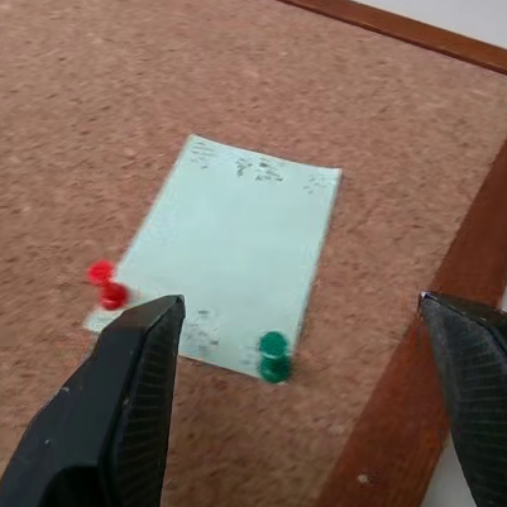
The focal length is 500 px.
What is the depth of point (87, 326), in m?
0.121
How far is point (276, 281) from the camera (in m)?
0.132
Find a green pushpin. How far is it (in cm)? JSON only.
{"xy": [273, 354], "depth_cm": 11.3}
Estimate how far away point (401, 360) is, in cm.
11.9
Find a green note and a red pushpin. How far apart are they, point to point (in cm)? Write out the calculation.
Green note: at (224, 258), depth ≈ 13.6 cm
Red pushpin: at (108, 287), depth ≈ 12.2 cm
Gap across the image ≈ 2.9 cm
Depth gap = 13.6 − 12.2 = 1.4 cm
Straight-line distance = √(gap across the image² + depth gap²) = √(2.9² + 1.4²) = 3.2 cm
